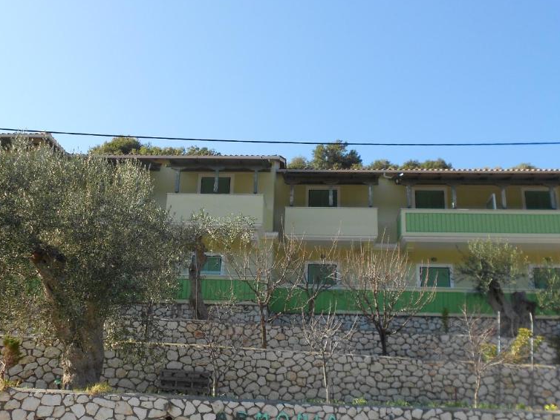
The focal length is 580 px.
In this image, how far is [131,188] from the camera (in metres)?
14.2

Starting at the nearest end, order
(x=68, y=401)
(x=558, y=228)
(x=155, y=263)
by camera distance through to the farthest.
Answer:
(x=68, y=401), (x=155, y=263), (x=558, y=228)

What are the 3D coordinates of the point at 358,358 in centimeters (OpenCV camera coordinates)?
(204, 385, 1507)

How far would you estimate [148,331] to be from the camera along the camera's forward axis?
14.0m

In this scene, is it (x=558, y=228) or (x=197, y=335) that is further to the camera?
(x=558, y=228)

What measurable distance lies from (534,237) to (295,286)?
9.13 meters

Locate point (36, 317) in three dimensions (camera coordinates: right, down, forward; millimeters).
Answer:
(-5243, 2309, 12476)

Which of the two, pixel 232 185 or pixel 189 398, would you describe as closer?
pixel 189 398

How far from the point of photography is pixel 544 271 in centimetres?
2003

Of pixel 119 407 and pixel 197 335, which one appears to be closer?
pixel 119 407

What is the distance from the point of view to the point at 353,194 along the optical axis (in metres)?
23.9

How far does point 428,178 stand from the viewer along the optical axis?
22.7 meters

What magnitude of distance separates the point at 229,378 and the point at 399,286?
5.91 metres

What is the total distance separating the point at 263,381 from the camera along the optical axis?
14590 mm

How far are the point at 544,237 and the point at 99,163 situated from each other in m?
15.3

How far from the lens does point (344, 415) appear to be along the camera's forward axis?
11303 mm

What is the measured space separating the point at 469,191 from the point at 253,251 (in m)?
9.93

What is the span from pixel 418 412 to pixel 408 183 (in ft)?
41.7

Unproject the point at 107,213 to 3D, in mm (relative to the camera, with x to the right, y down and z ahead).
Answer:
(-3743, 75, 12632)

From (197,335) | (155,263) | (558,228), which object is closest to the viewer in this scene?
(155,263)

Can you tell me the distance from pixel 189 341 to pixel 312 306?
3.96m

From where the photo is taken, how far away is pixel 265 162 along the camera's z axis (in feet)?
72.8

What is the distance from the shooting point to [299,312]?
19408 mm
